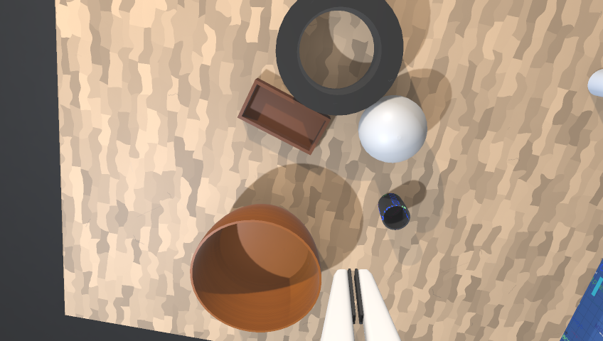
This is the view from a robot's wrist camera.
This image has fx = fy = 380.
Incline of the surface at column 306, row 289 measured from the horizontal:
80°
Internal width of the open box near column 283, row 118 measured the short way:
3.7 cm
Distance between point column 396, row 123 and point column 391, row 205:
10.0 cm
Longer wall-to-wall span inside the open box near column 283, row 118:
8.0 cm
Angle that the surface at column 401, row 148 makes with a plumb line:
68°
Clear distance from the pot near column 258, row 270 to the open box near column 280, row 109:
6.7 cm
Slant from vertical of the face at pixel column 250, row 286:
21°
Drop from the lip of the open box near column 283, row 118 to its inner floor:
1.3 cm
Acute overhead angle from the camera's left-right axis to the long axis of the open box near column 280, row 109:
28°
